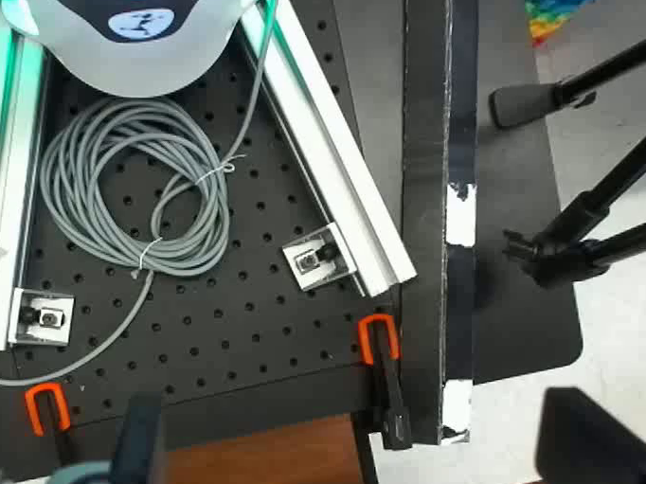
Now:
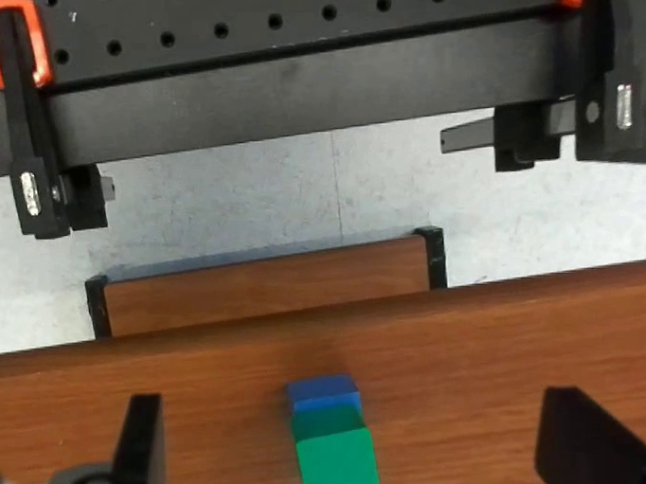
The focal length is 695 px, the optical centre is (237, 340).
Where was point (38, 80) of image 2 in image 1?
[62, 424]
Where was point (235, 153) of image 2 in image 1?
hidden
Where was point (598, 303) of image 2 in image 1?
out of view
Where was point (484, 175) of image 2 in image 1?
hidden
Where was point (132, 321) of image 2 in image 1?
out of view
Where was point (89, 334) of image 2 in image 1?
out of view
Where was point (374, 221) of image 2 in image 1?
hidden
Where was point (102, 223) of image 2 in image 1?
hidden
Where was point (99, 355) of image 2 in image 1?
out of view
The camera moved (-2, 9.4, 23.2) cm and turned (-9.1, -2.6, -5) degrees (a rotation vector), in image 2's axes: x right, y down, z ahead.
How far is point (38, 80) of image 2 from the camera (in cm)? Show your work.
Same point in image 1: (62, 424)
Lens distortion: small
Without the rotation = (62, 424) rotated by (9.1, 2.6, 5) degrees = (94, 299)
Disparity in y = 299 − 80 = 219 px
Pixels from centre = 299 − 340 = -41 px
Depth = (focal length × move down − pixels from centre × move ahead) ÷ disparity = (695 × 9.4 − (-41) × 23.2) ÷ 219 = (6533 − (-951.2)) ÷ 219 = 7484.2 ÷ 219 = 34.2 cm
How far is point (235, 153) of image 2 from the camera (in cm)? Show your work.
Same point in image 1: hidden, so can't triangulate
Depth ≈ 105.6 cm
